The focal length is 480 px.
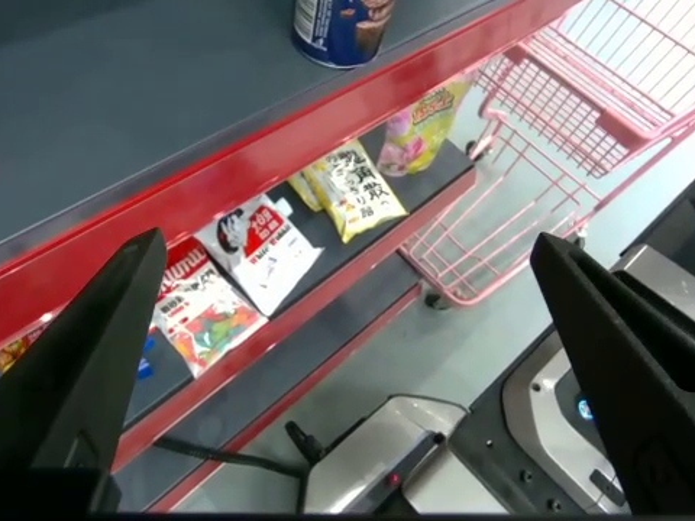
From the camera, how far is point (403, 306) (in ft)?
4.107

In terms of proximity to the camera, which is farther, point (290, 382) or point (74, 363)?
point (290, 382)

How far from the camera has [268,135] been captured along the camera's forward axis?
11.54 inches

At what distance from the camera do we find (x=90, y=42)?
11.80 inches

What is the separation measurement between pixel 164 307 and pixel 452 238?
1.021 metres

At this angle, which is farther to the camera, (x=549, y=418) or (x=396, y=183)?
(x=396, y=183)

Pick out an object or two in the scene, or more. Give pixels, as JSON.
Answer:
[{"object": "pink cart", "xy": [637, 87]}]

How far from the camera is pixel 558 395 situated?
1.278 ft

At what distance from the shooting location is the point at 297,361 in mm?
1074

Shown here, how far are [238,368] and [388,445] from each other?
414 mm

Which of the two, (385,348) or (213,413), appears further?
(385,348)

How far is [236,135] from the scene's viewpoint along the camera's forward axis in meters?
0.284

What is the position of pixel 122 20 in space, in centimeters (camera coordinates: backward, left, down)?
(-31.6, 15.5, -16.4)

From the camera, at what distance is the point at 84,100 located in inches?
10.80

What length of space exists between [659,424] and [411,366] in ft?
4.047

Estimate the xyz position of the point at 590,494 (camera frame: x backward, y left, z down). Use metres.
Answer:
(-0.352, -0.175, 0.170)

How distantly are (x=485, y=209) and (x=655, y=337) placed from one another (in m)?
1.526

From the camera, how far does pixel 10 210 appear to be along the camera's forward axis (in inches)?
9.00
